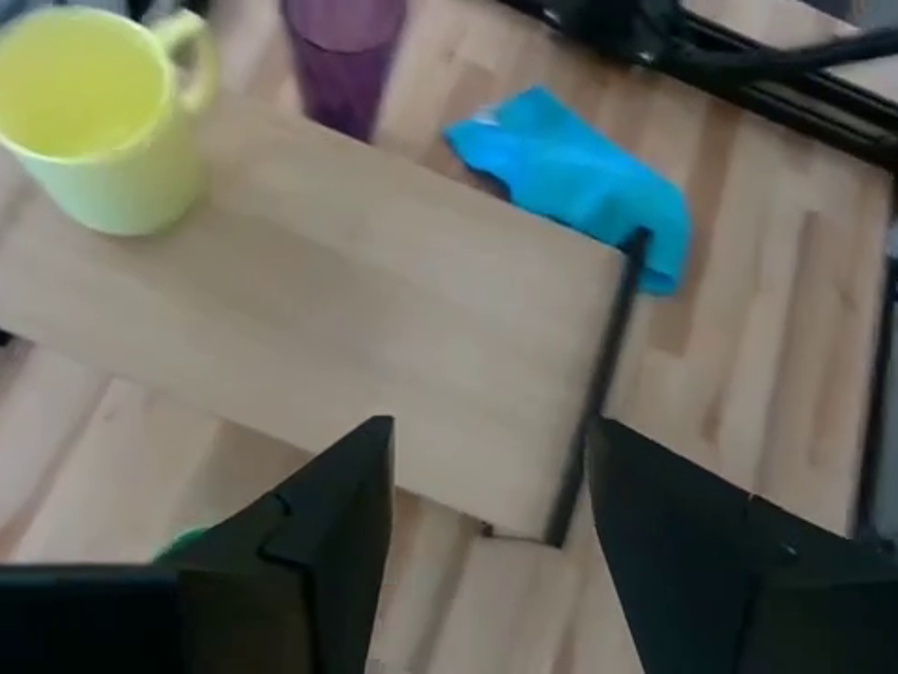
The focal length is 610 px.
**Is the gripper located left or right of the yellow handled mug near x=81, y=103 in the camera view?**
right

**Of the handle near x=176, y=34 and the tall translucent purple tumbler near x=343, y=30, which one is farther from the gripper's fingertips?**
the tall translucent purple tumbler

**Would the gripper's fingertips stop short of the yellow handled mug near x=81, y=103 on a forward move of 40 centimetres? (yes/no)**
no

